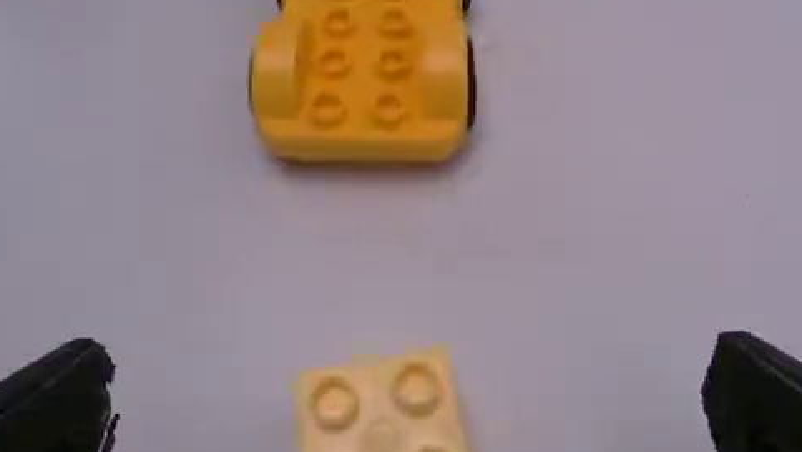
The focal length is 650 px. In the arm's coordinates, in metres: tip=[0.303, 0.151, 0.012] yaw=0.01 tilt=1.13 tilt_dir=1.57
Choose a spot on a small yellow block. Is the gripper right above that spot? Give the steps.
Small yellow block: at (391, 446)
Where the gripper would land: (412, 441)
Error right in the picture: about -0.004 m
Error up in the picture: about -0.001 m
Picture right, in the arm's axes = (cos(yaw), sin(yaw)) = (cos(0.01), sin(0.01)) = (1.000, 0.010)
Picture up, in the arm's axes = (-sin(yaw), cos(yaw)) = (-0.010, 1.000)
Move = error right * picture right + error up * picture up = -0.004 * (1.000, 0.010) + (-0.001) * (-0.010, 1.000) = (-0.004, -0.001) m
Target = tip + move = (0.303, 0.151) + (-0.004, -0.001) = (0.299, 0.150) m
Length of the move = sqrt((-0.004)^2 + (-0.001)^2) = 0.004 m
Lined up (within 0.02 m)? 0.004 < 0.02, so yes
